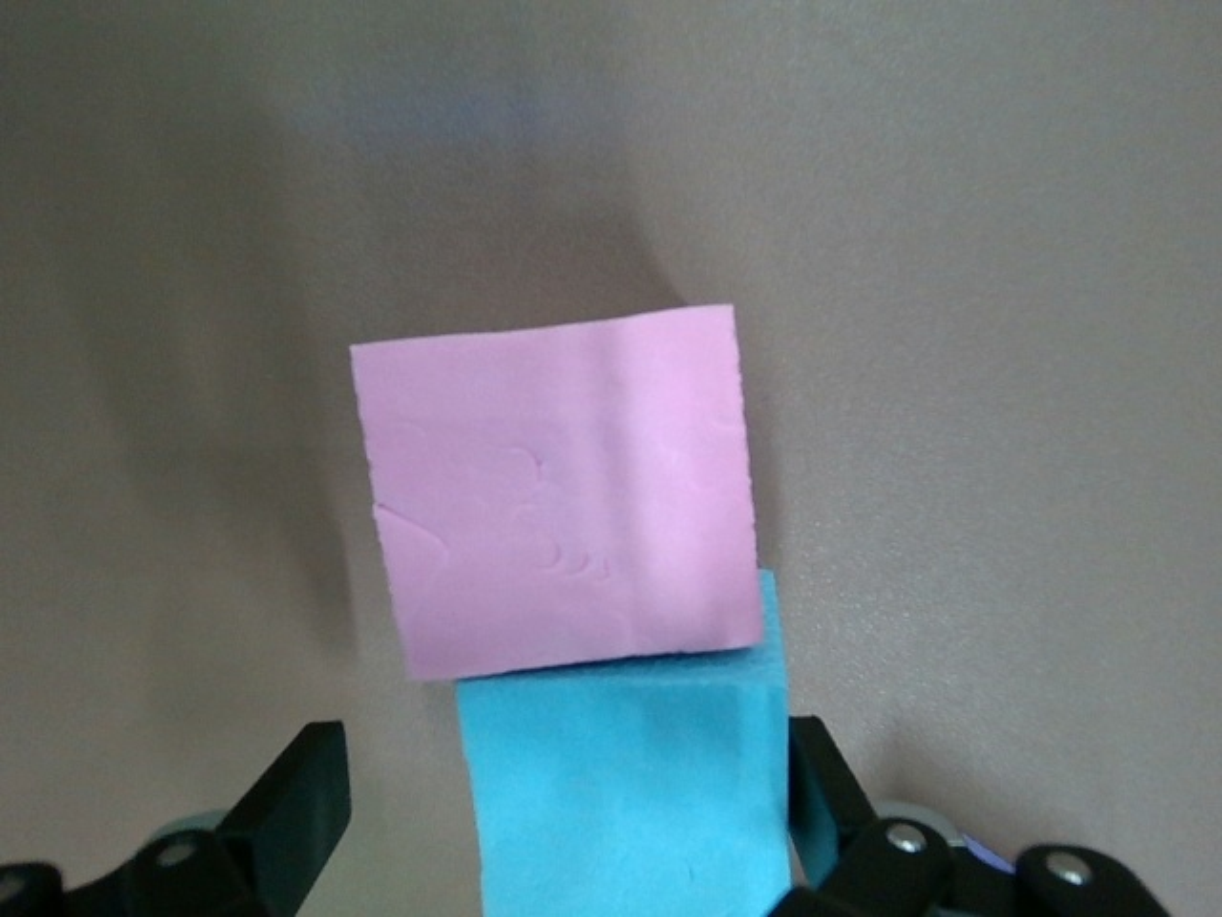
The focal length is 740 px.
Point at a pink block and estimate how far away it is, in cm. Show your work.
Position in the image: (562, 476)
Opposite edges: (375, 515), (747, 473)
Size in pixels = sqrt((747 - 375)**2 + (515 - 473)**2) = 374 px
Physical size ~ 6.3 cm
Distance = focal length * physical size / size in pixels = 740 * 6.3 / 374 = 12.5 cm
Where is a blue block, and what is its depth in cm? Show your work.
Position in the image: (631, 791)
Opposite edges: (470, 776), (785, 741)
Size in pixels = sqrt((785 - 470)**2 + (776 - 741)**2) = 317 px
Physical size ~ 5.7 cm
Distance = focal length * physical size / size in pixels = 740 * 5.7 / 317 = 13.3 cm
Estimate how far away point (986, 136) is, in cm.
16.8
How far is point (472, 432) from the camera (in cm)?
12.3
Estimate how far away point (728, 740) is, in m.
0.130
